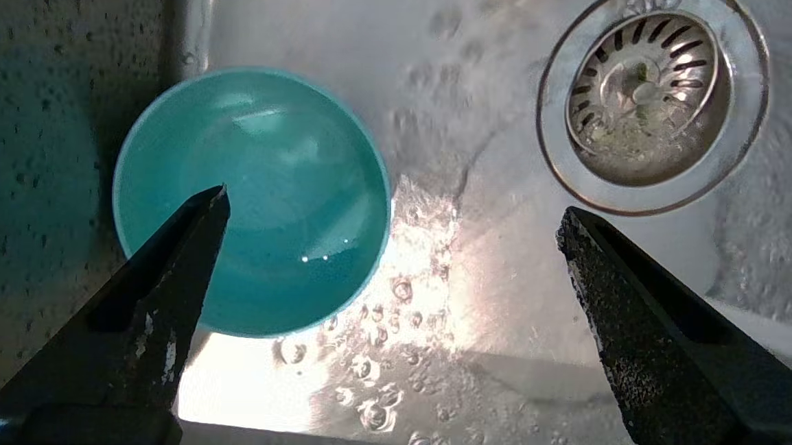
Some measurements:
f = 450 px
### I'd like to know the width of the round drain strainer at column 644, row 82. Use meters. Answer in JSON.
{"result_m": 0.073}

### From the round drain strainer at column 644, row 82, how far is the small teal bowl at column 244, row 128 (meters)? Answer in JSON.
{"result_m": 0.210}

